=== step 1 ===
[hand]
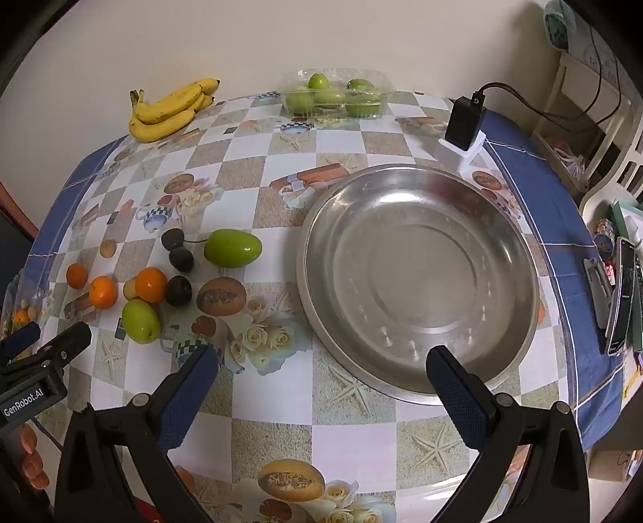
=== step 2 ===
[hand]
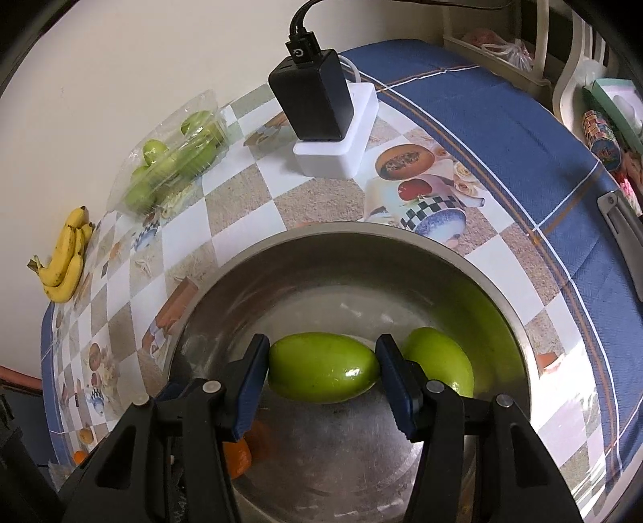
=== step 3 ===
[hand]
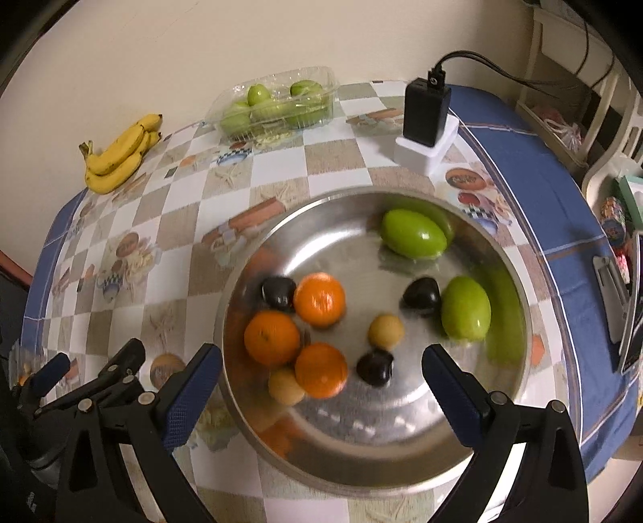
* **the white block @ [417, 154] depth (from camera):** 22.3 cm
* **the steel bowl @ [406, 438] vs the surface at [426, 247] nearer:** the steel bowl @ [406, 438]
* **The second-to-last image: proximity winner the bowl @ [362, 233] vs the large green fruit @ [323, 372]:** the large green fruit
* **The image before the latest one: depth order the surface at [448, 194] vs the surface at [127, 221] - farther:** the surface at [127, 221]
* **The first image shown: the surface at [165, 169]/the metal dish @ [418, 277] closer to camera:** the metal dish @ [418, 277]
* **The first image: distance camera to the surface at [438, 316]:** 20.2 cm
